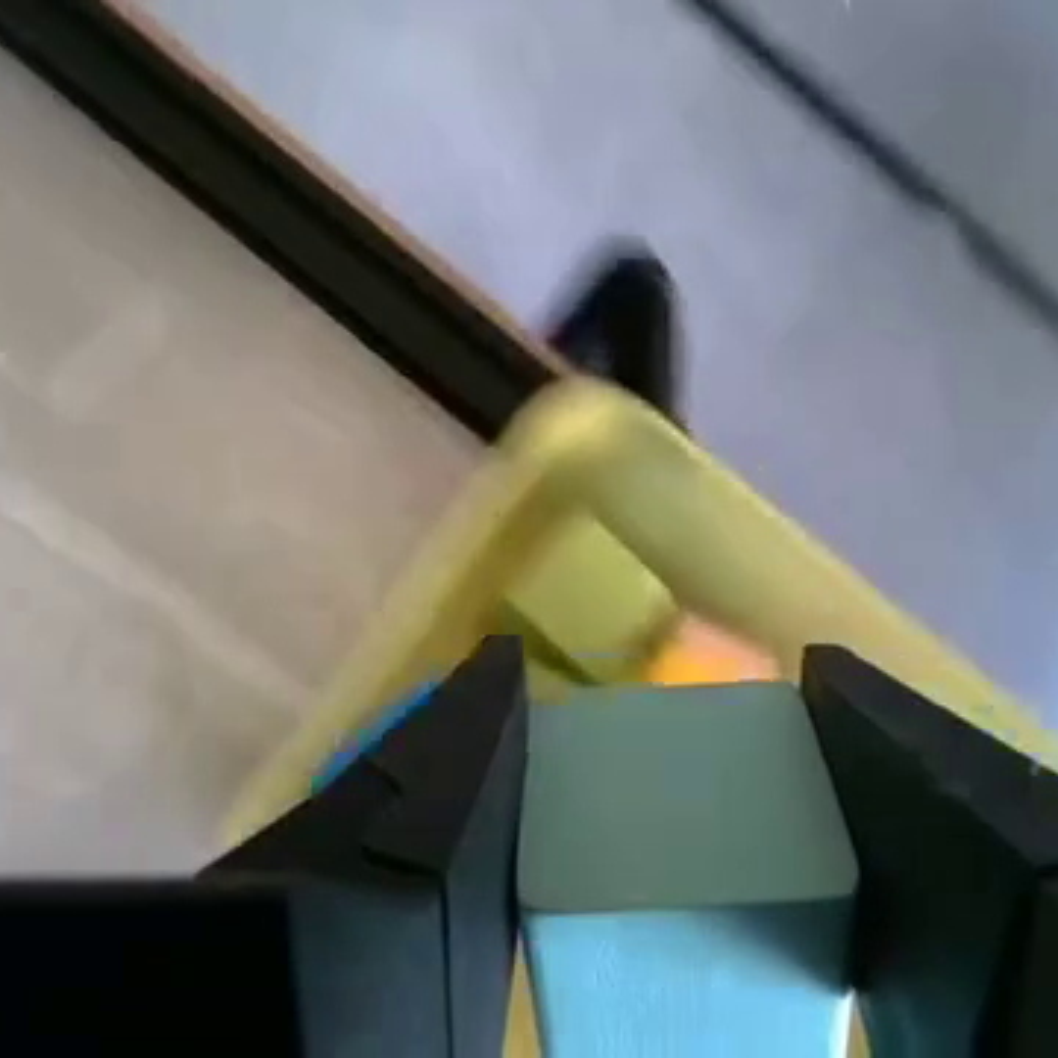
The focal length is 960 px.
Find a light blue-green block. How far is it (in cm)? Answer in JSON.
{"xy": [683, 847], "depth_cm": 8.0}
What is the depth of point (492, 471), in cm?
25.4
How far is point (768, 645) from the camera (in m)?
0.233
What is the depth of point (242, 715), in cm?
21.9
